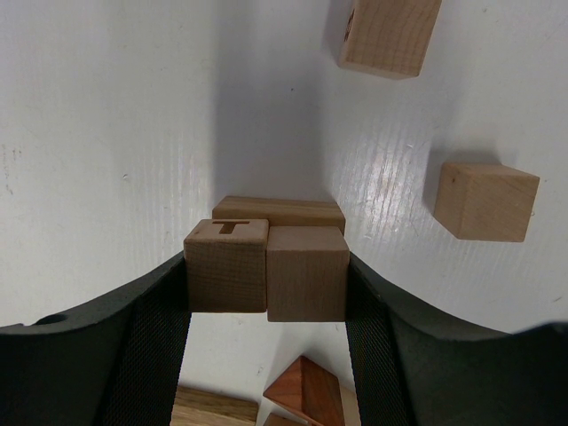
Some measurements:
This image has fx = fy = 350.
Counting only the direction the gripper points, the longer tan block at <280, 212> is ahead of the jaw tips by 20mm.
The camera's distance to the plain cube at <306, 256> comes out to 125mm.
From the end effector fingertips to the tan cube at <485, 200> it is 95mm.
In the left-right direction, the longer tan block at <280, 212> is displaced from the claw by 5mm right.
